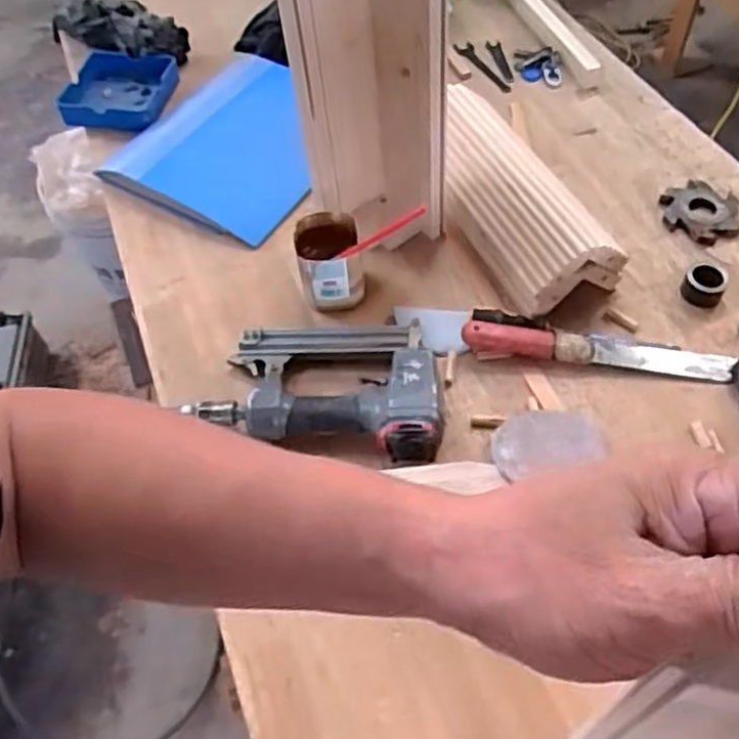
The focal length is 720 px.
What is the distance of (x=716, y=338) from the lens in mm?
792

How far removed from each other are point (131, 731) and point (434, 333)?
1.010 meters

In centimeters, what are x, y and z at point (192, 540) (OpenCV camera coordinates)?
(-7.0, 6.6, 30.7)

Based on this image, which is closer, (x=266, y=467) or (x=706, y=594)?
(x=706, y=594)

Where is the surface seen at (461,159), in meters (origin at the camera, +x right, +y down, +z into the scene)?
(0.114, -0.262, 0.848)

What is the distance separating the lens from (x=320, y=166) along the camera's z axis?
2.871 ft

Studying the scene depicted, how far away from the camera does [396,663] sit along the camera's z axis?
638 millimetres

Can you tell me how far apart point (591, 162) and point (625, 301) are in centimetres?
24.9

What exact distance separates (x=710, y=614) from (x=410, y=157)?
687mm

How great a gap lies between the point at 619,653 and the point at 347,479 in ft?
0.374

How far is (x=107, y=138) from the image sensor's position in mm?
1017

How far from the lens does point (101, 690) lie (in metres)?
1.417

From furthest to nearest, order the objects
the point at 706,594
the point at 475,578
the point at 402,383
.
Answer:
the point at 402,383 > the point at 475,578 > the point at 706,594

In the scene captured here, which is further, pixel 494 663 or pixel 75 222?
pixel 75 222

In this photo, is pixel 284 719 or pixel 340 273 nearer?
pixel 284 719

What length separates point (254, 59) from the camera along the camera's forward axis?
1.043m

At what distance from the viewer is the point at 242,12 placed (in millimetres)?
1128

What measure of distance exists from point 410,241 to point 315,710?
20.43 inches

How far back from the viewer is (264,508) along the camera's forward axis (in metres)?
0.288

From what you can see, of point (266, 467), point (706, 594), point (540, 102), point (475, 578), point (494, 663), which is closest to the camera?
point (706, 594)

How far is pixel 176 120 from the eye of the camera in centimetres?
101.1

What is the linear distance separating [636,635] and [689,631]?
0.015 m

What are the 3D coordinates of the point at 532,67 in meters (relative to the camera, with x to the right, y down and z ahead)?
(0.258, -0.480, 1.065)
